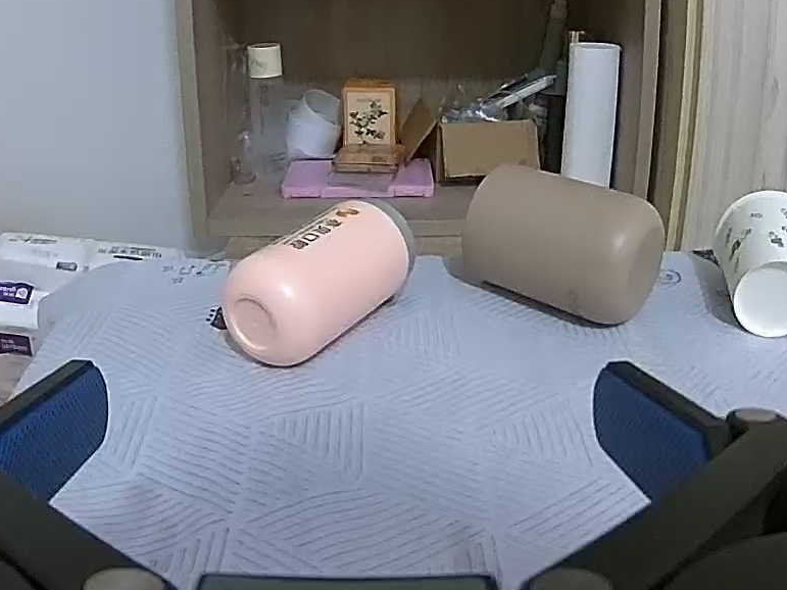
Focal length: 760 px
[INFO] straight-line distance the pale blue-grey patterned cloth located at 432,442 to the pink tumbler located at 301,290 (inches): 3.9
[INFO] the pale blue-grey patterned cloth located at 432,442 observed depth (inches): 12.9
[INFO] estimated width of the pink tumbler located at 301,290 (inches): 2.3
